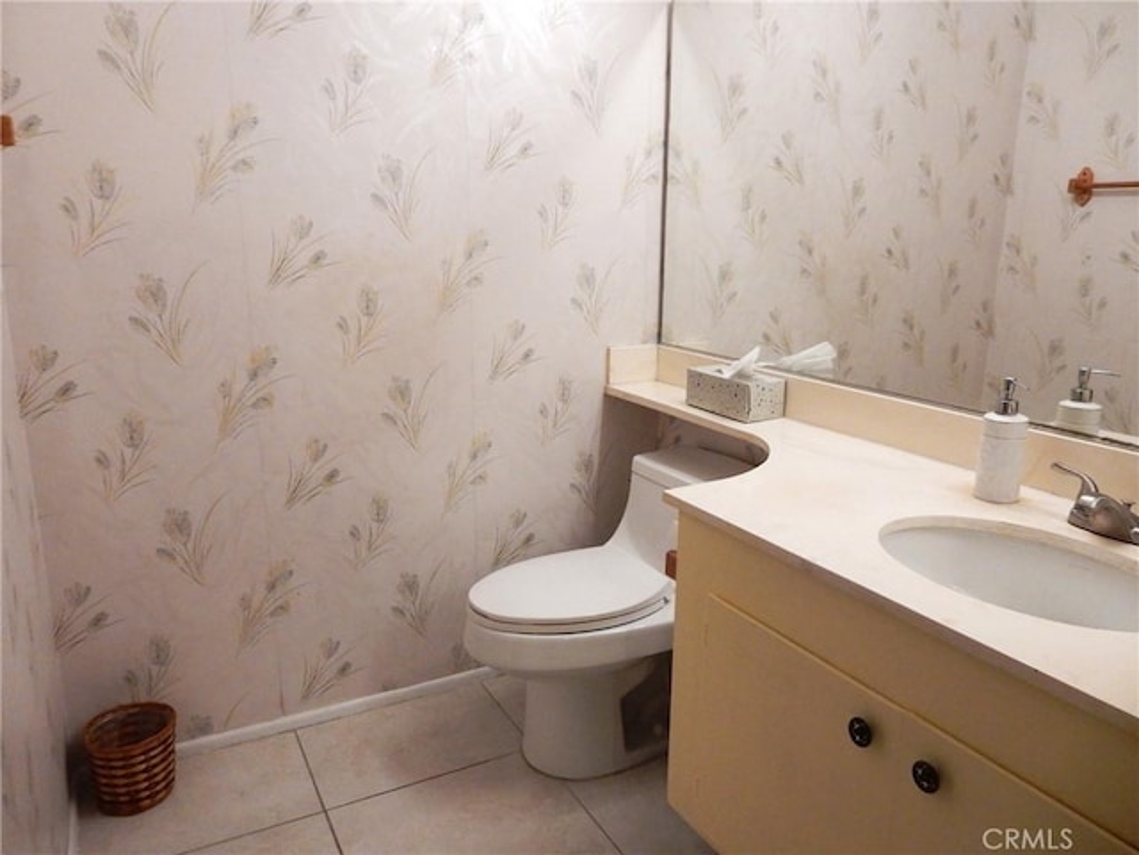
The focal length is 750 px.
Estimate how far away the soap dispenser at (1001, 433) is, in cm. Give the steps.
Edges: (1012, 376), (994, 503)
Physical size: about 19.6 cm
Apparent size = sqrt((1012 - 994)^2 + (503 - 376)^2) = 128 px
Distance = focal length * physical size / apparent size = 750 * 19.6 / 128 = 114.8 cm
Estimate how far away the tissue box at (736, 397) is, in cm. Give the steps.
Edges: (686, 387), (785, 402)
Physical size: about 22.4 cm
Apparent size = sqrt((785 - 686)^2 + (402 - 387)^2) = 100 px
Distance = focal length * physical size / apparent size = 750 * 22.4 / 100 = 168.0 cm
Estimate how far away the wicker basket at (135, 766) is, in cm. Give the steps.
Edges: (129, 703), (129, 816)
Physical size: about 23.5 cm
Apparent size = 816 - 703 = 113 px
Distance = focal length * physical size / apparent size = 750 * 23.5 / 113 = 156.0 cm
